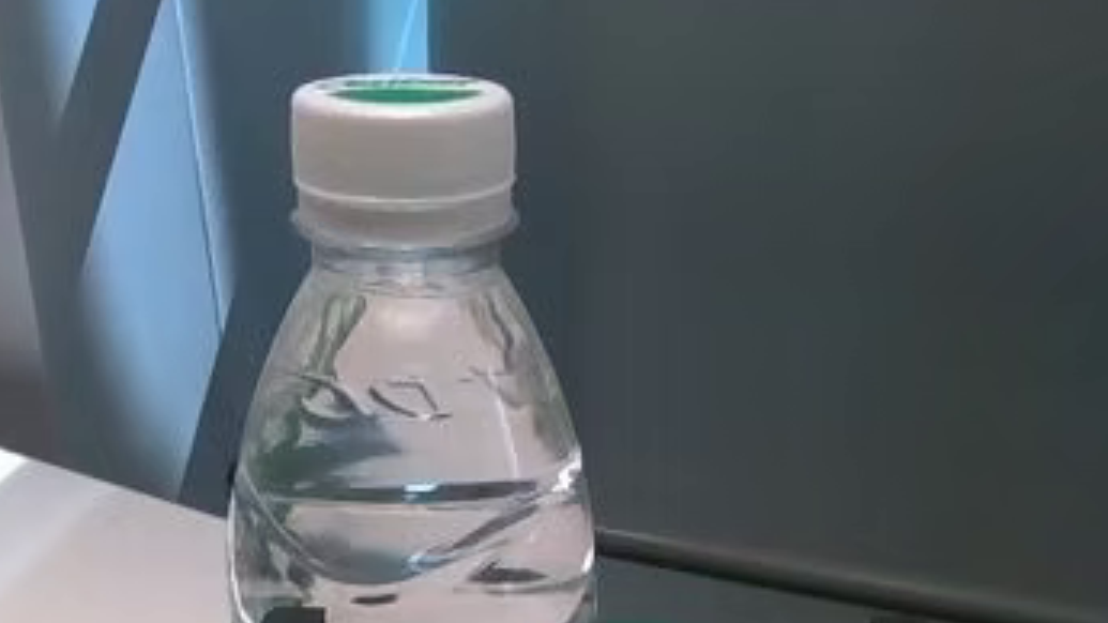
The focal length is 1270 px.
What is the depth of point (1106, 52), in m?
0.749
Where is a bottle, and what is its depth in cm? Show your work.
Pixel: (409, 476)
Endpoints: (232, 504), (586, 504)
Apparent size = 586 - 232 = 354 px
Real size ≈ 5.2 cm
Distance = focal length × real size / apparent size = 1270 × 5.2 / 354 = 18.7 cm
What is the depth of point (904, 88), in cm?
79.9
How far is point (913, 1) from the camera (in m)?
0.773
